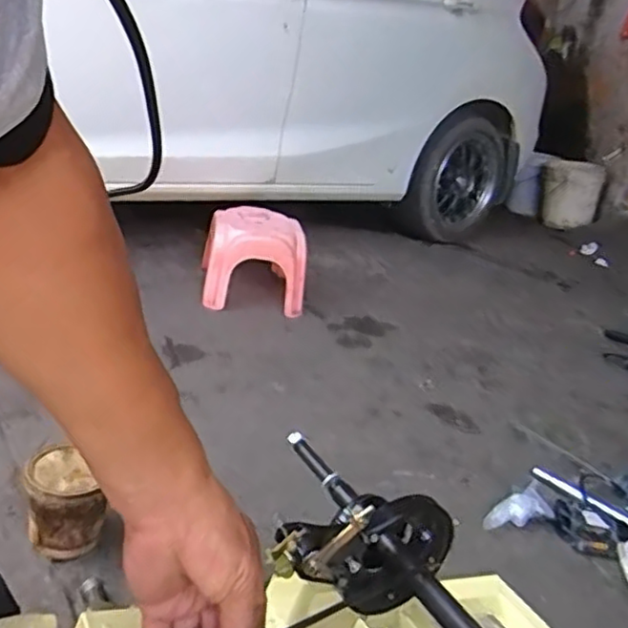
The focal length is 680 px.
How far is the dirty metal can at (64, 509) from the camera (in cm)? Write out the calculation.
Opposite edges: (63, 444), (63, 561)
Physical size ≈ 16.9 cm
Apparent size = 561 - 444 = 117 px
Depth = focal length * physical size / apparent size = 680 * 16.9 / 117 = 98.2 cm
